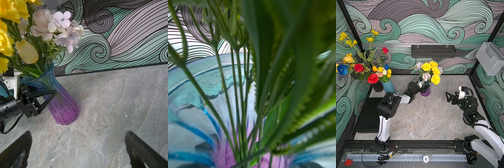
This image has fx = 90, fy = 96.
1. wrist view, how much up or down to line the jaws with the yellow tulip at pixel <27, 50>? No need to be exact.
The yellow tulip at pixel <27, 50> is 0.06 metres up.
2. Calculate the tool-frame translation, excluding approach, that aligns the gripper with the lilac blooms at pixel <63, 29>. No need to be exact.
Move 0.03 metres left and 0.09 metres up.
3. Advance the TCP 0.3 metres along its approach direction: would it remain short of the lilac blooms at pixel <63, 29>? Answer yes or no.
No.
4. For the next grasp on the yellow tulip at pixel <27, 50>, shift left or shift right?
From what I can see, left.
5. The yellow tulip at pixel <27, 50> — how far ahead of the fingertips along the approach axis? No need to be exact.
The yellow tulip at pixel <27, 50> is 0.13 metres ahead.
